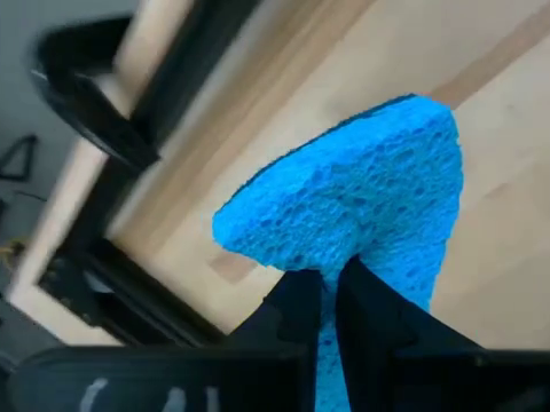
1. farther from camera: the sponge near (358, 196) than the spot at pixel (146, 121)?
No.
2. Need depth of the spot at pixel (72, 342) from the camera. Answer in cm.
Approx. 38.3 centimeters.
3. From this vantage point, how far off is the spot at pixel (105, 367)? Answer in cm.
Approx. 3.5 centimeters.
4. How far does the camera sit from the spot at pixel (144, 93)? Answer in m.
Approx. 0.189 meters.
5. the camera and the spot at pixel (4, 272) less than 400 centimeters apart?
Yes.
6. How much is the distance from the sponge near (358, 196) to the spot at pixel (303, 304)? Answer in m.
Approx. 0.027 meters.
